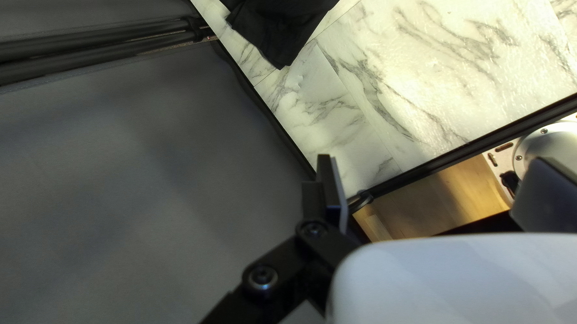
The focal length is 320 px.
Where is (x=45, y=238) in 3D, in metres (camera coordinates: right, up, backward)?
(-0.243, -0.067, -0.326)

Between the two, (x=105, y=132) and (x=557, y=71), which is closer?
(x=105, y=132)

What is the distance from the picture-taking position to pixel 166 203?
0.437 metres

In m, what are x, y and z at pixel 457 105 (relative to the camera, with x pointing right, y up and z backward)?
(0.285, 0.112, -0.562)

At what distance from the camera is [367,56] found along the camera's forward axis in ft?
1.882

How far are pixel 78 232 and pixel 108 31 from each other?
302mm

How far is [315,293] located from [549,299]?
0.208 ft

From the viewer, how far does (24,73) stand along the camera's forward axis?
1.282ft

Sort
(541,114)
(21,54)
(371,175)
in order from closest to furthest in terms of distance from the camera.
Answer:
1. (21,54)
2. (541,114)
3. (371,175)

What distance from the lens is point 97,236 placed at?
36.1 cm

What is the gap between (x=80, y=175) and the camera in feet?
1.242

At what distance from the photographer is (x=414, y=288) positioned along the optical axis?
7.1 cm

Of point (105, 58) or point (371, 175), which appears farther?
point (371, 175)

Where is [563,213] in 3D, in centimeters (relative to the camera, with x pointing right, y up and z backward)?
(10.1, -1.6, -12.2)

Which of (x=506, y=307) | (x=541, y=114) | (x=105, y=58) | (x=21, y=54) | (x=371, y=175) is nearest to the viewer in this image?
(x=506, y=307)

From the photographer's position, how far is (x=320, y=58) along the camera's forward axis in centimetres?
60.1

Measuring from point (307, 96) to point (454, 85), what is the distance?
10.13 inches

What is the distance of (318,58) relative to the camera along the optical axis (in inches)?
23.71

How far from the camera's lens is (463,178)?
0.621 meters

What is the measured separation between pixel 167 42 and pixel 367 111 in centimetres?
37.5

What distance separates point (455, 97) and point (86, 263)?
0.580 m

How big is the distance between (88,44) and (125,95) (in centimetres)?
8.5

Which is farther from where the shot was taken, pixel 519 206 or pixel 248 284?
pixel 519 206
